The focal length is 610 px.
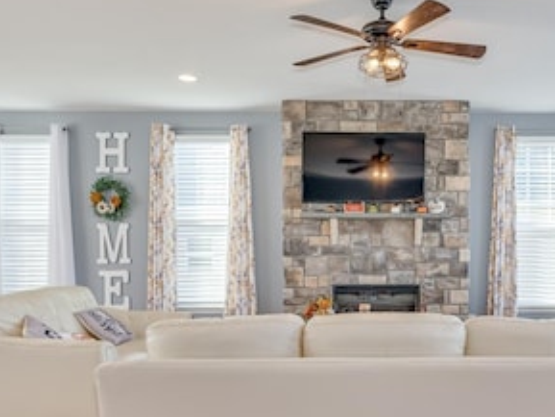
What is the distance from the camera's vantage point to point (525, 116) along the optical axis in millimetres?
6899

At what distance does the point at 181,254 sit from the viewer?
7.41 meters

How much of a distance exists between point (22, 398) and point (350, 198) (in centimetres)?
381

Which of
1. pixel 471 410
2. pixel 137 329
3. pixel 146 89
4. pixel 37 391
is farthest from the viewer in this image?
pixel 146 89

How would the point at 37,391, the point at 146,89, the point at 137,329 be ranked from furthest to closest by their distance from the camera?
the point at 146,89 → the point at 137,329 → the point at 37,391

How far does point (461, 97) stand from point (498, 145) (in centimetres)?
90

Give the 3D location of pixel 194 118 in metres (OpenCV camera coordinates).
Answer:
(-0.90, -1.03, 7.40)

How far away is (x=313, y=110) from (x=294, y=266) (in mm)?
1700

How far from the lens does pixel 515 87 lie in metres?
5.78

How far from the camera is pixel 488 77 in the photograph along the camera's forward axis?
548cm

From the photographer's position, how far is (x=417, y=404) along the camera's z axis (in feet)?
6.91

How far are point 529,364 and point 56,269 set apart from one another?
6.26m

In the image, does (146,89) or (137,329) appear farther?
(146,89)

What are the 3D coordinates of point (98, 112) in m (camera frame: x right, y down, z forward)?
(-2.00, -1.09, 7.57)

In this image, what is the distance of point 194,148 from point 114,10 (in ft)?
10.5

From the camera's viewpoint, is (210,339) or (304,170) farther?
(304,170)

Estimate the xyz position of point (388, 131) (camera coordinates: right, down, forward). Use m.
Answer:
(1.23, -0.83, 6.52)

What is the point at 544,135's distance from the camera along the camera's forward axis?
269 inches

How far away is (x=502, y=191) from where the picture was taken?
6656mm

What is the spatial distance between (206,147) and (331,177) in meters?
1.66

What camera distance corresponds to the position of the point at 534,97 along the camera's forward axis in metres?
6.11

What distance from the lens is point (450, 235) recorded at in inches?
253

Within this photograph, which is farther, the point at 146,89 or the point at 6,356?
the point at 146,89
